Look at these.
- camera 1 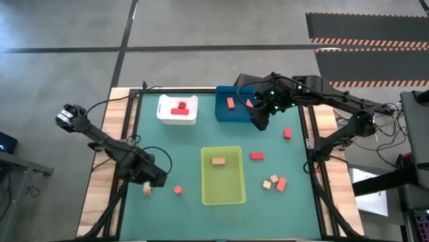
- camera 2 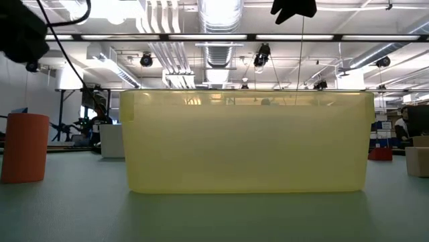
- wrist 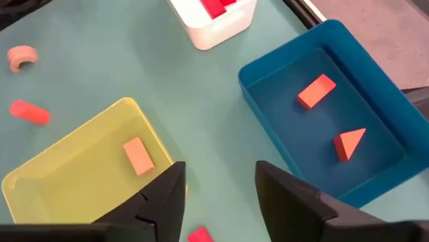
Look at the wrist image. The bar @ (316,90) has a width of 0.031 metres.
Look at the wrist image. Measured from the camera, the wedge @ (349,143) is 0.369 metres away.
